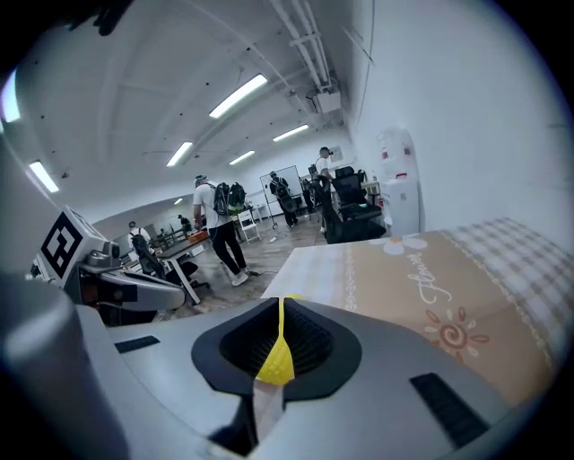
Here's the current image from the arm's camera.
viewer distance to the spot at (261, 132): 386.1 centimetres
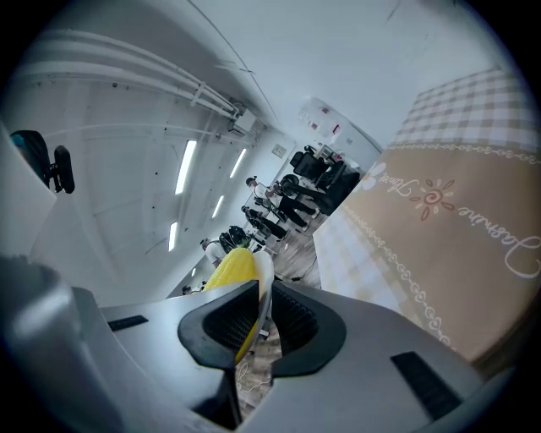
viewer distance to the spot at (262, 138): 449.7 centimetres
